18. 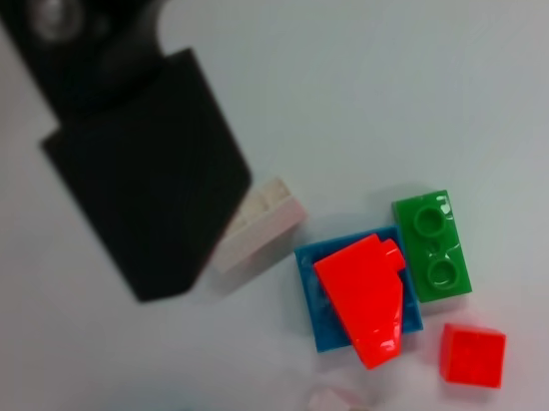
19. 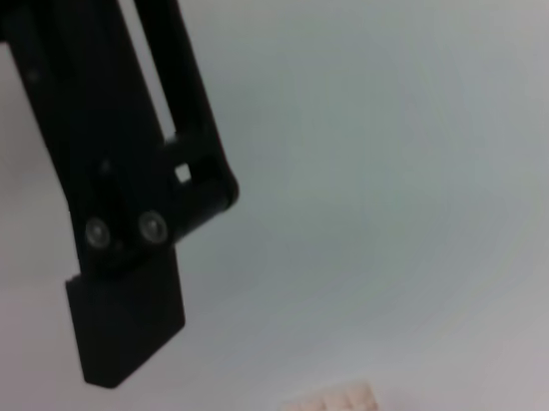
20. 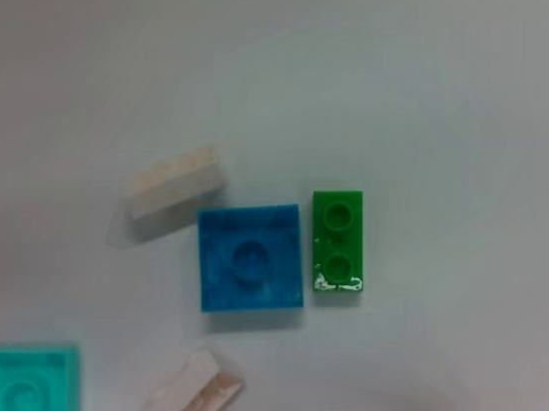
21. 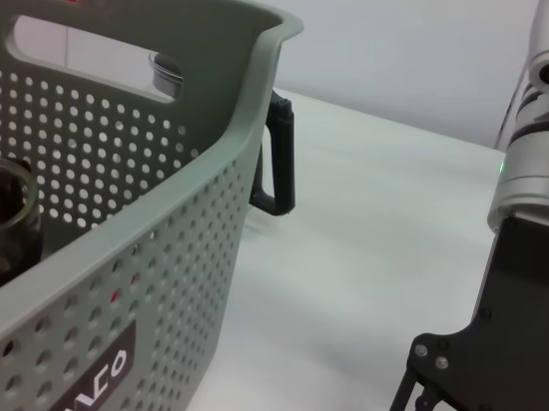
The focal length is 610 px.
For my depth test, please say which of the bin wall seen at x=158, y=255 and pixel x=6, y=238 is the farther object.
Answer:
pixel x=6, y=238
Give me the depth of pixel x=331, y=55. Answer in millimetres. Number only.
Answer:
827
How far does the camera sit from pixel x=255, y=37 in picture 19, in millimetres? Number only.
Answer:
227
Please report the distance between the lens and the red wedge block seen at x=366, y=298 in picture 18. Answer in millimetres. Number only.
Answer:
164
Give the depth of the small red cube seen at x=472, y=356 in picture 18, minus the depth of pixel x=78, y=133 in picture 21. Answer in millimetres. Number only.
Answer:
-178
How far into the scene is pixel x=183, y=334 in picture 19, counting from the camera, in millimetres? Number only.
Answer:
212
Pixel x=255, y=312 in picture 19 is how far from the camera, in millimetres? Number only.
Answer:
210
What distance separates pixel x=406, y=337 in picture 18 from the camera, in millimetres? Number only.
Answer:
190
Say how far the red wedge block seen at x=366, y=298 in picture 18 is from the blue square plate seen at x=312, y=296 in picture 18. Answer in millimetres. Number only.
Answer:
21
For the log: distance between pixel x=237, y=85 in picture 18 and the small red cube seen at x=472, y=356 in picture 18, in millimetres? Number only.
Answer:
108
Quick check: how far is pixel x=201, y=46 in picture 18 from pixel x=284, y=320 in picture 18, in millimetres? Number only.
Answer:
91
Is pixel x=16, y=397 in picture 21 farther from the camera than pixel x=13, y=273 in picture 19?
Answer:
No
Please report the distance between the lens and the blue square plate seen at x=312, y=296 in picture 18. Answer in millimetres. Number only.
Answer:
181
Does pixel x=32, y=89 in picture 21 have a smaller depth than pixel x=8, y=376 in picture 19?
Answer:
No
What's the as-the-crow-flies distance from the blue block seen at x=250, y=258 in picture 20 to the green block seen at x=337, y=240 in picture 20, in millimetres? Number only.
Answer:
28
